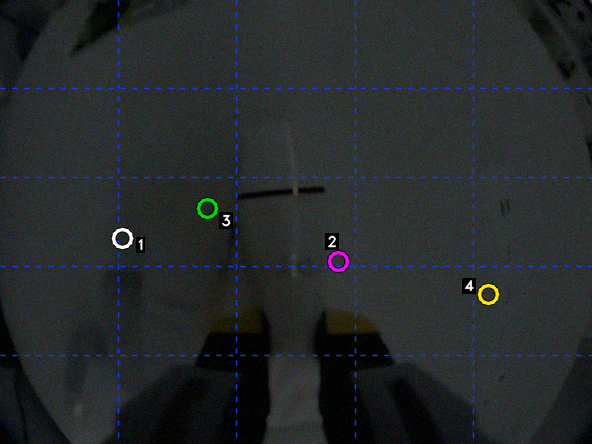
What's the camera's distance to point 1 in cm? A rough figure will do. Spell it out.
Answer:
Twelve centimetres
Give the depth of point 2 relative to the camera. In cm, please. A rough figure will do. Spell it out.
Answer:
Fourteen centimetres
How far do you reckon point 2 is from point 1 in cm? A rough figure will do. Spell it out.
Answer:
Fourteen centimetres
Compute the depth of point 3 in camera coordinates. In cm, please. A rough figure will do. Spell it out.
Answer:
Thirteen centimetres
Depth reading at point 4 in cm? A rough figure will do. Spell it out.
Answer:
Fifteen centimetres
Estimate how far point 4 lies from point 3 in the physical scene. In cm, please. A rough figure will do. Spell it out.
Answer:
Twenty-three centimetres
